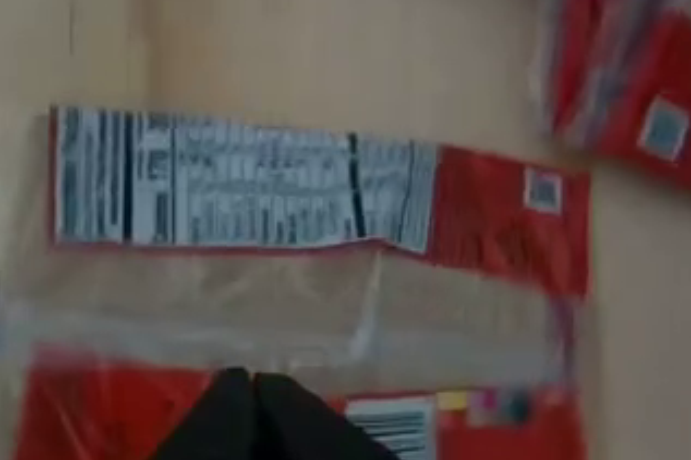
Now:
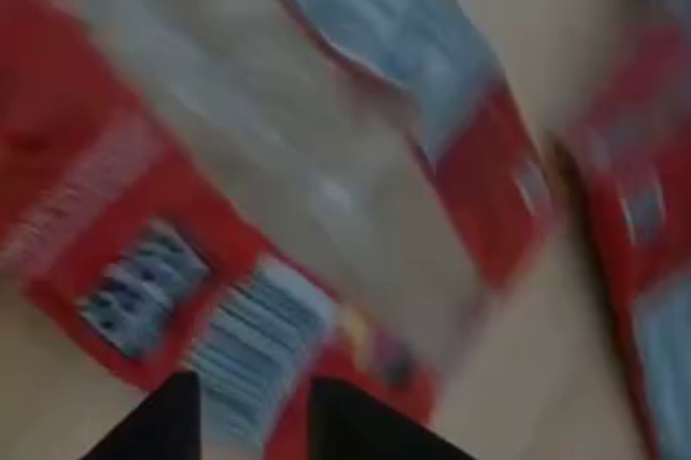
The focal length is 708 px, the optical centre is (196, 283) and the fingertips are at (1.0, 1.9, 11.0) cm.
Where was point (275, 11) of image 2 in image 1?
[231, 261]
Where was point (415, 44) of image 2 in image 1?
[368, 197]
